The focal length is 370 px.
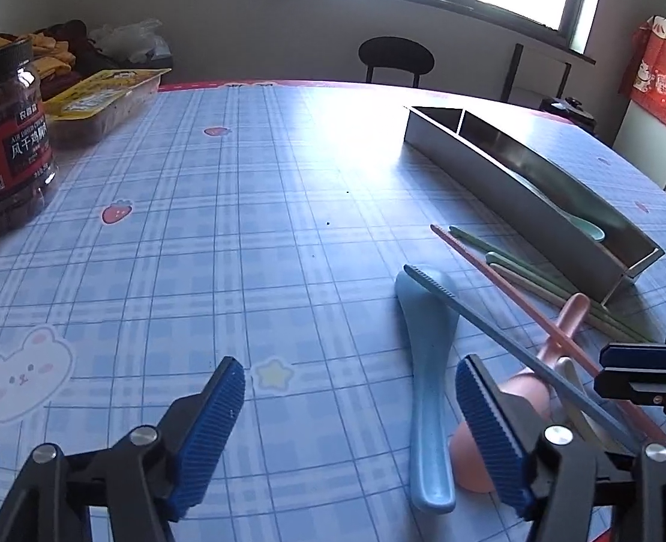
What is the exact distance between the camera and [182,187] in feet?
0.89

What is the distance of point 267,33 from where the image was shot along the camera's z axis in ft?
3.40

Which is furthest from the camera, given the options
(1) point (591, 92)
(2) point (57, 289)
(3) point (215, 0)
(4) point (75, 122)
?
(1) point (591, 92)

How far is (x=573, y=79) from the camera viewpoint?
136.9cm

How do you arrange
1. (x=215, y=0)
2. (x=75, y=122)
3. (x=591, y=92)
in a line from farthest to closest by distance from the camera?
(x=591, y=92)
(x=215, y=0)
(x=75, y=122)

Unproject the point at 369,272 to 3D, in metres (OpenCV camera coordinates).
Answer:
(0.022, 0.001, 0.220)

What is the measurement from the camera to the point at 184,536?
10.2 centimetres

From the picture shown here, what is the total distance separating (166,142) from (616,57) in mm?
2169

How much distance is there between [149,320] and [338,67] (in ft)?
4.11

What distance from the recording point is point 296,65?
1.14 metres

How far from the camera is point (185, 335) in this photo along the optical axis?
0.17 m

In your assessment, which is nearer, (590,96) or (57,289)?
(57,289)

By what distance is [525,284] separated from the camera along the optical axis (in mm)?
223

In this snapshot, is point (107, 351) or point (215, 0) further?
point (215, 0)

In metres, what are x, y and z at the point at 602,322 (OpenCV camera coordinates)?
(0.181, 0.036, 0.200)

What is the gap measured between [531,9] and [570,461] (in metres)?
1.96

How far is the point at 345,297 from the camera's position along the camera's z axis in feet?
0.67

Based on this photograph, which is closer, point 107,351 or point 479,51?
point 107,351

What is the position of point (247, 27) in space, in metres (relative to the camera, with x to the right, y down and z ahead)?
(-0.292, -0.800, 1.008)

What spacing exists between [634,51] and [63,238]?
93.03 inches

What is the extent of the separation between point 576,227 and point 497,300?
85 millimetres

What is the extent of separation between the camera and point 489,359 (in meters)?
0.18

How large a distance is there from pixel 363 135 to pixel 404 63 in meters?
0.87
